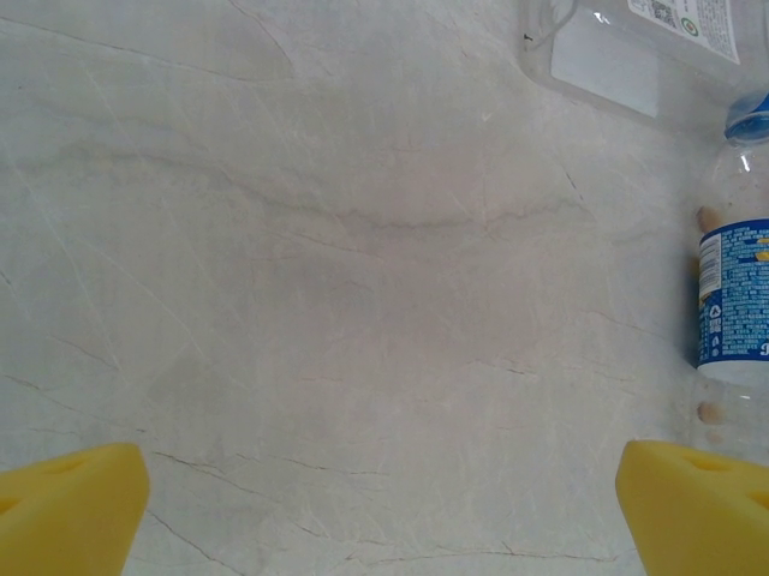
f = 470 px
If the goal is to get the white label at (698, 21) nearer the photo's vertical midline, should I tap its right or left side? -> right
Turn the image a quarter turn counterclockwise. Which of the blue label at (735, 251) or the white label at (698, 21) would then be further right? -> the blue label
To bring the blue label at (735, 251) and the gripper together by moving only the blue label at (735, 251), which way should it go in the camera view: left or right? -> left
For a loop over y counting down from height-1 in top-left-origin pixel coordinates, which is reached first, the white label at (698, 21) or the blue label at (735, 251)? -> the blue label
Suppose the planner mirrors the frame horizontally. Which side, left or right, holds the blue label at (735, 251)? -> left
